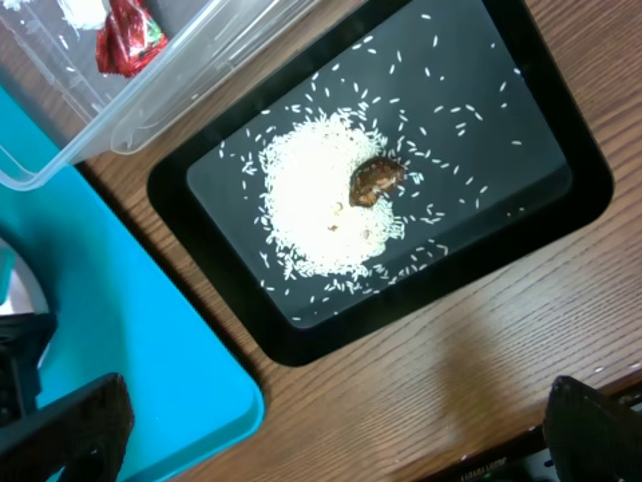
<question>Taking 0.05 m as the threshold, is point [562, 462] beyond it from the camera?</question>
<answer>Yes</answer>
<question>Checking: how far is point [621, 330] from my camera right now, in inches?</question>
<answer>12.8</answer>
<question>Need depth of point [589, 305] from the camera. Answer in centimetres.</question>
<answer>32.3</answer>
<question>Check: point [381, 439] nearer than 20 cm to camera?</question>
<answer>No</answer>
